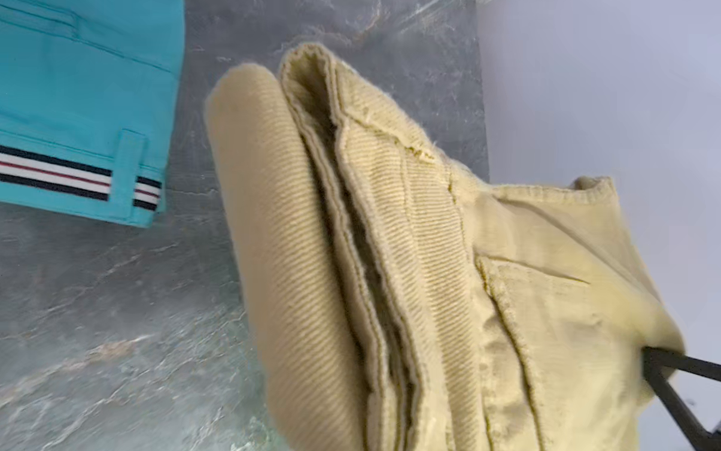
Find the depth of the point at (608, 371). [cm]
26.1
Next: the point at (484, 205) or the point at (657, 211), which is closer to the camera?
point at (484, 205)
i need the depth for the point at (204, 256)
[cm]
32.5
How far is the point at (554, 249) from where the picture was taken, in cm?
26.6
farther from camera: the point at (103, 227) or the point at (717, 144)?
point at (717, 144)
